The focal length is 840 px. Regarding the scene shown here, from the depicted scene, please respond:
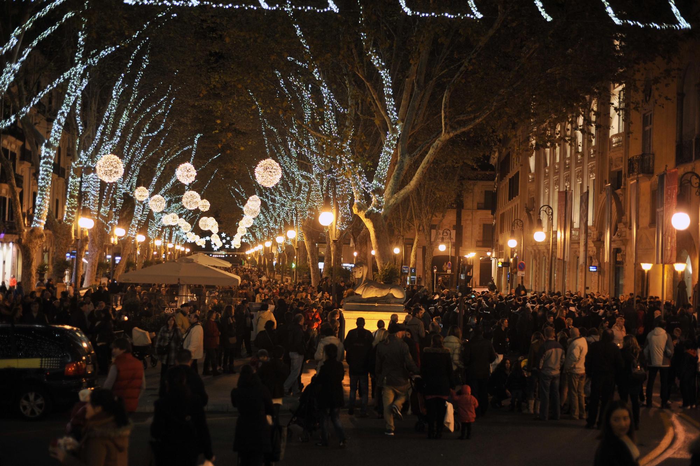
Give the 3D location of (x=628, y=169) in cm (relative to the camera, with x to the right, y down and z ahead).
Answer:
(1212, -276, 3675)

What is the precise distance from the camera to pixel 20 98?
27.3 meters

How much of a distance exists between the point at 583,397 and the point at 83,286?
32.2 m

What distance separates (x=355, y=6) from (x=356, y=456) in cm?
1717

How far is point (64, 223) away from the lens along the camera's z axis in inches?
1321

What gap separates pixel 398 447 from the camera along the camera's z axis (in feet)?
36.4

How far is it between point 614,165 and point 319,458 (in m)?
32.5

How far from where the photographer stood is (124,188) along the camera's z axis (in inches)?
1620

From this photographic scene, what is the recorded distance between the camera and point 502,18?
21047mm

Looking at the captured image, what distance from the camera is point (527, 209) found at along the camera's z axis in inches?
1956

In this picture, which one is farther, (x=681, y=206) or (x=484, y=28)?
(x=681, y=206)

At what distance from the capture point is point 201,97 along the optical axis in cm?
3406

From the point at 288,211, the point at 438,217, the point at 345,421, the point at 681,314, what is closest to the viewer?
the point at 345,421

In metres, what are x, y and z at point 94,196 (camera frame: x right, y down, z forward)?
(-11.51, -1.63, 38.06)

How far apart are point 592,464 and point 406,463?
89.1 inches

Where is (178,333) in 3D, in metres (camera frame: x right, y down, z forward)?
(-2.96, 1.74, 14.55)

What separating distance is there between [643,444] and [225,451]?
5740 millimetres

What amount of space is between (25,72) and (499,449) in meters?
26.3

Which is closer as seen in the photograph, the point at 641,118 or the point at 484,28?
the point at 484,28

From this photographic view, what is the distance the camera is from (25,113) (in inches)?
1062

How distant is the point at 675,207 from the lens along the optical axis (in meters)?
26.2

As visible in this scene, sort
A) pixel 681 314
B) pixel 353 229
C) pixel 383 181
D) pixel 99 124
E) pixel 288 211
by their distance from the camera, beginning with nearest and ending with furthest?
pixel 681 314, pixel 383 181, pixel 99 124, pixel 353 229, pixel 288 211

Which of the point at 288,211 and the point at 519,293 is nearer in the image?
the point at 519,293
